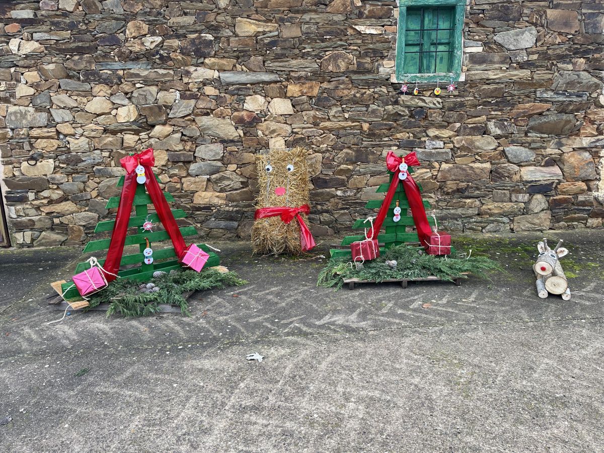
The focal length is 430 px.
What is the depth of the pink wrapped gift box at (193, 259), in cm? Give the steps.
Edges: (198, 246), (186, 266)
True span: about 22.4 cm
Span in pixels = sqrt((198 - 186)^2 + (266 - 246)^2) = 23 px
Depth = focal length * true span / span in pixels = 430 * 22.4 / 23 = 418.8 cm
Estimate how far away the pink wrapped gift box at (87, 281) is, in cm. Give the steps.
Edges: (76, 288), (103, 274)
True span: about 26.2 cm
Span in pixels = sqrt((103 - 76)^2 + (288 - 274)^2) = 30 px
Depth = focal length * true span / span in pixels = 430 * 26.2 / 30 = 375.5 cm
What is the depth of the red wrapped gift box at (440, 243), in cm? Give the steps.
Edges: (426, 249), (451, 249)
True span: about 25.5 cm
Span in pixels = 451 - 426 = 25 px
Depth = focal length * true span / span in pixels = 430 * 25.5 / 25 = 438.6 cm
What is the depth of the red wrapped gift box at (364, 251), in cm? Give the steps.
Edges: (350, 250), (379, 250)
True span: about 28.2 cm
Span in pixels = 379 - 350 = 29 px
Depth = focal length * true span / span in pixels = 430 * 28.2 / 29 = 418.1 cm
